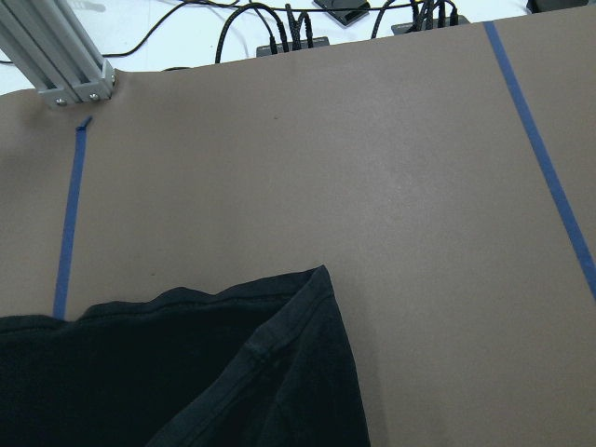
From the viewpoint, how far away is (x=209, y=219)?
0.356m

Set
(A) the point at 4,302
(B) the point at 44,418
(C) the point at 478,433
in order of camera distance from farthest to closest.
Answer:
(A) the point at 4,302 → (B) the point at 44,418 → (C) the point at 478,433

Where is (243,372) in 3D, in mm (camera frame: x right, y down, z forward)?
(-37, 102, 290)

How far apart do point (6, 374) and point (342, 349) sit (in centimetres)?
24.4

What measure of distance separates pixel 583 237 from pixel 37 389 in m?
0.413

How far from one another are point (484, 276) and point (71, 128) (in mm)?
387

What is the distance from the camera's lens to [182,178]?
0.376m

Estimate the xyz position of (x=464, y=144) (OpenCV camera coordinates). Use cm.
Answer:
(14.0, -6.5, 36.5)

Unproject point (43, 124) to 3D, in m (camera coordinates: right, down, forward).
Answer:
(-0.247, -0.094, 0.415)

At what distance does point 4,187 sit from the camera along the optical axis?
38.8 centimetres

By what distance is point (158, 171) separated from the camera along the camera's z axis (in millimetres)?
381

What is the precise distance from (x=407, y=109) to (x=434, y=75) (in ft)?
0.154

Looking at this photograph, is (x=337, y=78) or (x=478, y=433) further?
(x=337, y=78)

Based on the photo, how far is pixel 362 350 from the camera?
0.986 ft

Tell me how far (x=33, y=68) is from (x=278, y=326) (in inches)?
12.26

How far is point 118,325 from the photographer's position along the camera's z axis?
1.037 feet

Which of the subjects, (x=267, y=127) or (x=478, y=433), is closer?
(x=478, y=433)

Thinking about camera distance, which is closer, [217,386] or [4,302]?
[217,386]

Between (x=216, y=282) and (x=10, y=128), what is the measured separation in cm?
27.0

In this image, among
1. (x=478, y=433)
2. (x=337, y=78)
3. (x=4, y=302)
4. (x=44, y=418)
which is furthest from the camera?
(x=337, y=78)

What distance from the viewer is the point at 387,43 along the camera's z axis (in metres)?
0.423

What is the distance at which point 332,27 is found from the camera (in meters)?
0.585

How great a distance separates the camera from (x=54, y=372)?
308mm
